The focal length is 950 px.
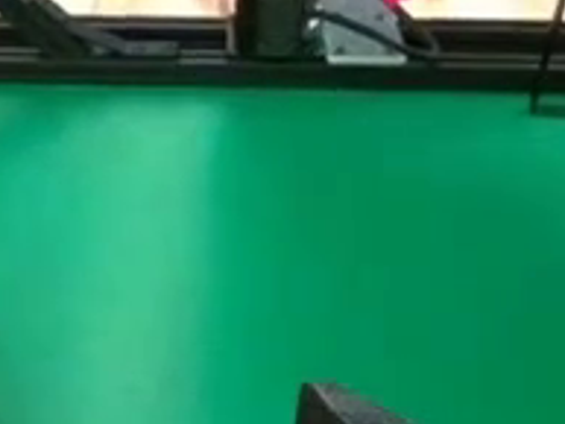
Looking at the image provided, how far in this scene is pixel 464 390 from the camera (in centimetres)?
46.1

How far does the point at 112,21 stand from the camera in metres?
0.73

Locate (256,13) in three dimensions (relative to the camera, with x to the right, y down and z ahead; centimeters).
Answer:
(-2.1, -13.2, 65.8)

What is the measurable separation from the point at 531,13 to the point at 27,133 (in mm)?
380

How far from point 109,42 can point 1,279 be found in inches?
9.67

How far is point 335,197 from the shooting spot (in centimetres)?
58.2

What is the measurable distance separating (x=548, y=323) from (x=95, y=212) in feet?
0.81

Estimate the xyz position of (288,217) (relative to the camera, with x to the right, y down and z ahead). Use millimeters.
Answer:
(0, 4, 562)

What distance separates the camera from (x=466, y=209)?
58.1 cm

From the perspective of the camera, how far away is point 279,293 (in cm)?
50.8

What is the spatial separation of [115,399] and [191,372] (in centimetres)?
4.0

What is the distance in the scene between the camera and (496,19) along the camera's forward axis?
0.75m

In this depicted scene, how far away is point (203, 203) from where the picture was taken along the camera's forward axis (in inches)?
22.47

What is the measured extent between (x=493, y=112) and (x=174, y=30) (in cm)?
22.9

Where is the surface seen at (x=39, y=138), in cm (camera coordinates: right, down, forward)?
(-16.1, -5.0, 62.0)

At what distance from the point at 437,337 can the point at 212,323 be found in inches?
4.28

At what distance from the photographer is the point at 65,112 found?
64.7 cm

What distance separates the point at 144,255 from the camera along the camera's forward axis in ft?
1.72
